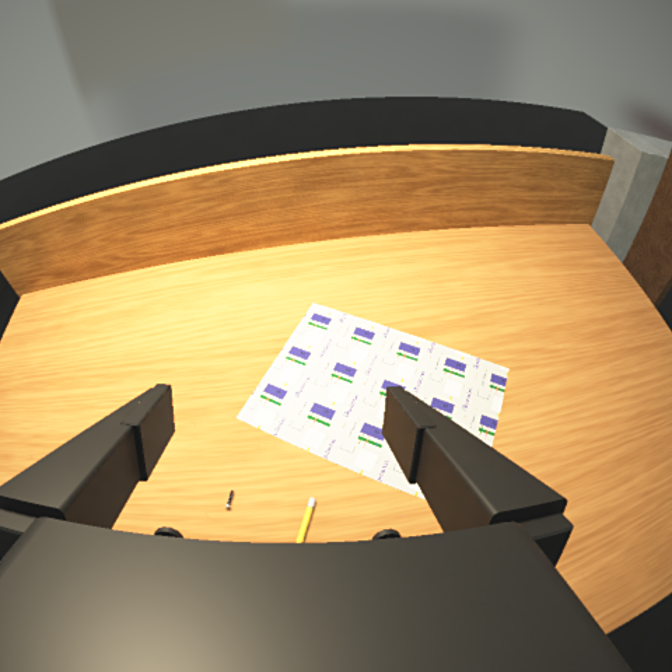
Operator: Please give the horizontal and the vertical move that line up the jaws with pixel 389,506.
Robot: right: 117 millimeters and down: 201 millimeters
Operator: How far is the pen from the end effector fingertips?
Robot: 291 millimeters
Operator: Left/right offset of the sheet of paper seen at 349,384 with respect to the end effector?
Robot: right: 87 millimeters
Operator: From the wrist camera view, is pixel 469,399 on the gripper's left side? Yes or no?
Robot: no
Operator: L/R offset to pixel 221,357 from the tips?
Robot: left: 80 millimeters
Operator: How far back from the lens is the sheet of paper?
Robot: 481 millimeters
